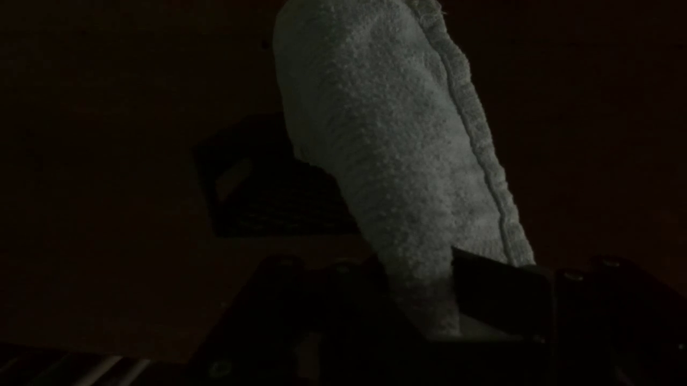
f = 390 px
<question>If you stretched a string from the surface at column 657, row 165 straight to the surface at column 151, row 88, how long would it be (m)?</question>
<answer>about 0.525 m</answer>
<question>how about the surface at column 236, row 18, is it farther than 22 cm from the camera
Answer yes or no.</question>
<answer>yes</answer>
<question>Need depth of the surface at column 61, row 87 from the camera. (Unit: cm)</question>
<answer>about 44.0 cm</answer>
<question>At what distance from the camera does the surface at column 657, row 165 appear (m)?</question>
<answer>about 0.388 m</answer>
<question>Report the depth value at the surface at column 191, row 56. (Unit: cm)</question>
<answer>about 40.7 cm</answer>
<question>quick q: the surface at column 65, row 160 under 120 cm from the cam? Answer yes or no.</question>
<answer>yes</answer>
